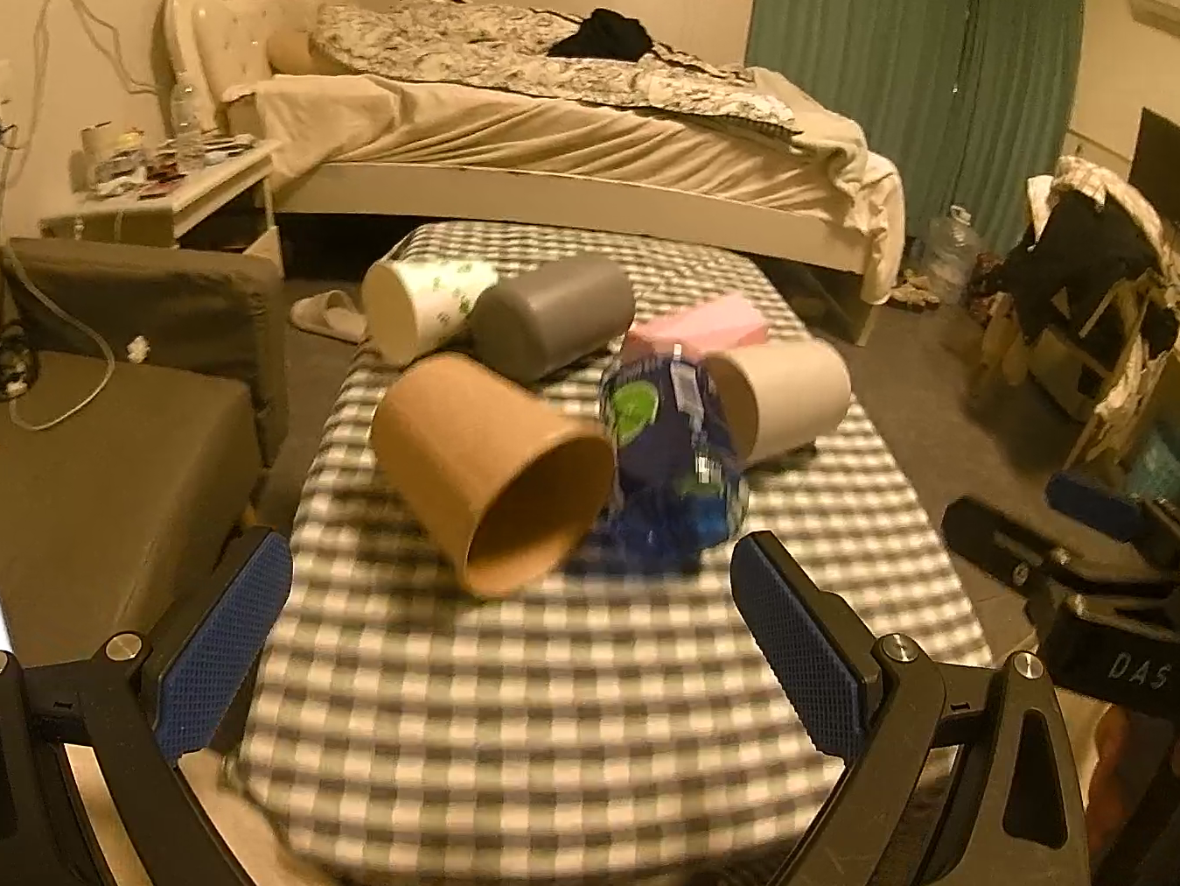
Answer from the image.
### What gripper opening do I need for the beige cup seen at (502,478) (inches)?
About 2.9 inches

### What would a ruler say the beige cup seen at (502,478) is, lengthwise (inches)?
About 4.5 inches

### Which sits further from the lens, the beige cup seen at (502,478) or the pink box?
The pink box

